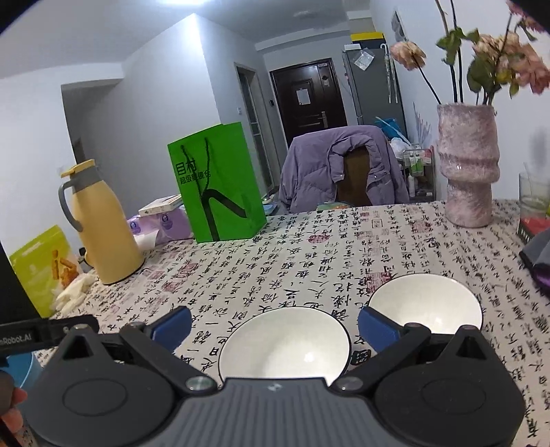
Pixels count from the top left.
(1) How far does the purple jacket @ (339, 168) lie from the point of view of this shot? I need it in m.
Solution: Approximately 1.094 m
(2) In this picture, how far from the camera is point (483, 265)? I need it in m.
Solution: Approximately 0.301 m
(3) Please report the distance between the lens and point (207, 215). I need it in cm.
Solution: Approximately 61.2 cm
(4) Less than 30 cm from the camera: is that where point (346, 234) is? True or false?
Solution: False
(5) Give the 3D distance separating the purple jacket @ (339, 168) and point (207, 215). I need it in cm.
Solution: Approximately 72.0 cm
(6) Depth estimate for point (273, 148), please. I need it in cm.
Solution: Approximately 410.2 cm
